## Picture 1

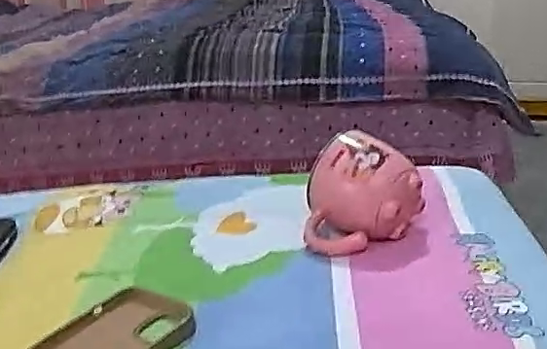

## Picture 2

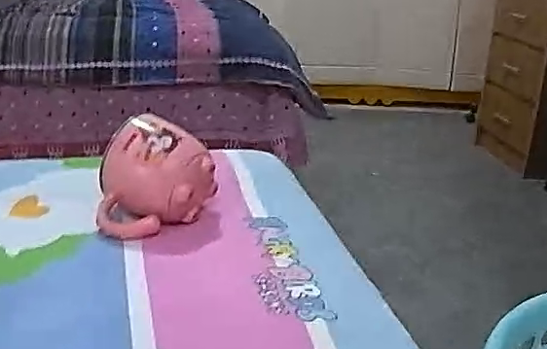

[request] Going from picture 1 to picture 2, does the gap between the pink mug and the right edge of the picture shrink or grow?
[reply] grow
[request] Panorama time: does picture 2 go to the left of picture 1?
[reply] no
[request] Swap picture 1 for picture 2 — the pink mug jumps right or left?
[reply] left
